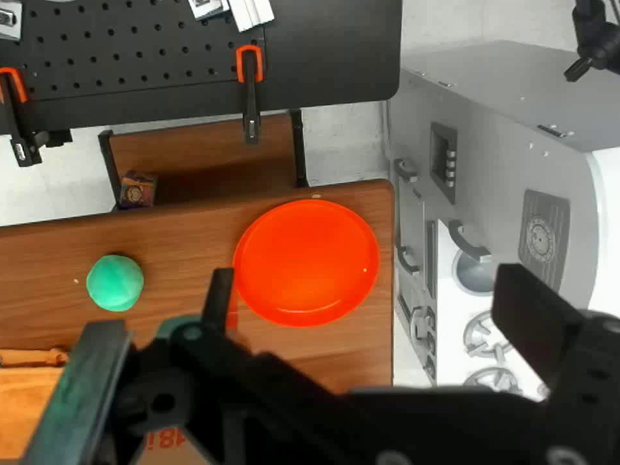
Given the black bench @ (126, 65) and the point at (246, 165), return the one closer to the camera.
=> the black bench @ (126, 65)
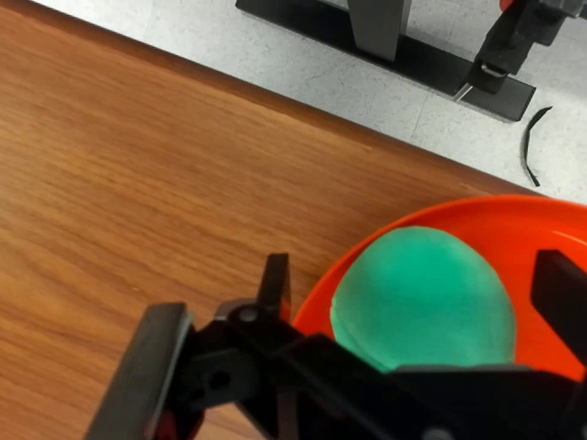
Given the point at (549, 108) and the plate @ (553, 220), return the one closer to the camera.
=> the plate @ (553, 220)
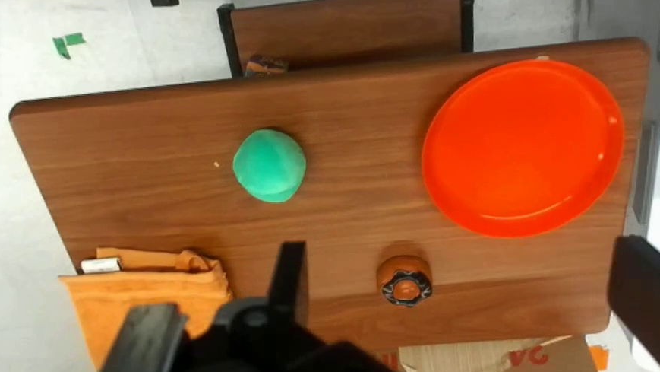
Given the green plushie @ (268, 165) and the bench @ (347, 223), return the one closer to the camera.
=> the green plushie
